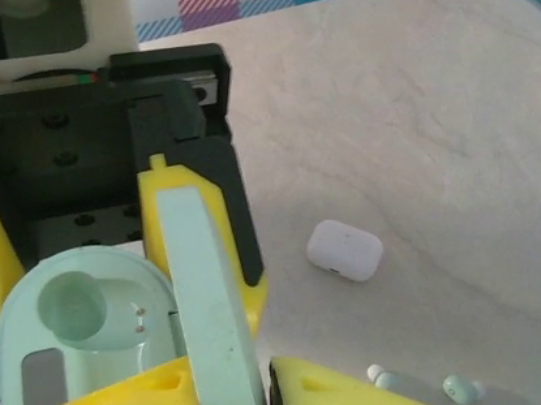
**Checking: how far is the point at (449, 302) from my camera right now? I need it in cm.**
about 42.2 cm

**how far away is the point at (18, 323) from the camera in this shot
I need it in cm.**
about 9.8 cm

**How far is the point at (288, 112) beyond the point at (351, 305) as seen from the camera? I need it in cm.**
about 14.4 cm

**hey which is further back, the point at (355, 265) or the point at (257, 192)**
the point at (257, 192)

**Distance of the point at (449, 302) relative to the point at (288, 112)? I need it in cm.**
about 25.9 cm

